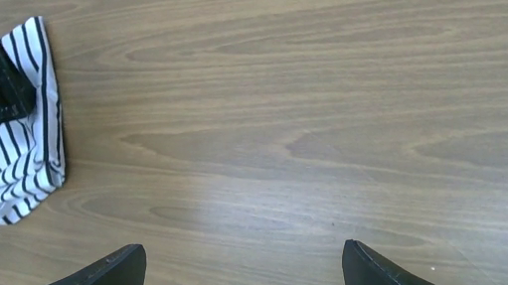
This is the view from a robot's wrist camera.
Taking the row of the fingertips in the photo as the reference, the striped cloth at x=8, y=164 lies above it.
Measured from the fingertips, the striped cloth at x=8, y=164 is 43.7 centimeters away.
